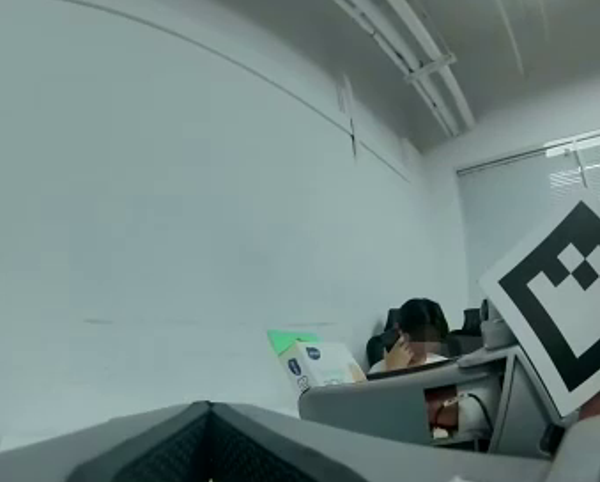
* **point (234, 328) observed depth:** 85.5 cm
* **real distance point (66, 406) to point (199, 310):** 47.8 cm
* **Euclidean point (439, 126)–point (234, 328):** 319.2 cm
